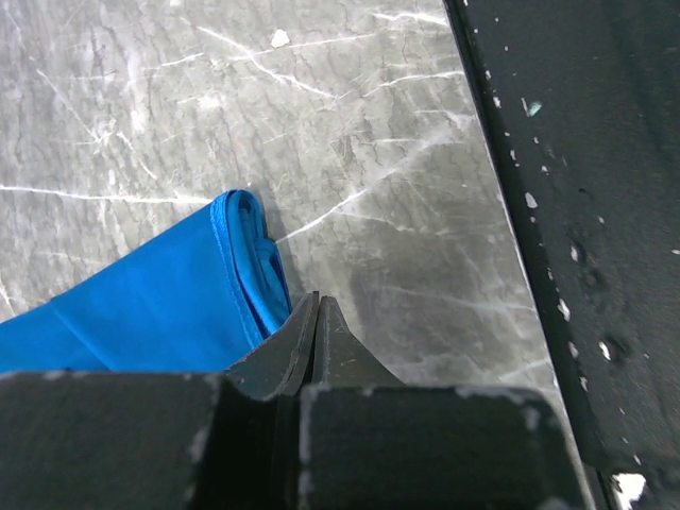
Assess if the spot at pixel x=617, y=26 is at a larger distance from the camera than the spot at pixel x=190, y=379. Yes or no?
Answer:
yes
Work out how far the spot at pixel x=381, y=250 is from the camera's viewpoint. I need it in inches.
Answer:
around 6.7 inches
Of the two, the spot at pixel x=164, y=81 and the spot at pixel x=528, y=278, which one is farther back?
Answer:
the spot at pixel x=164, y=81
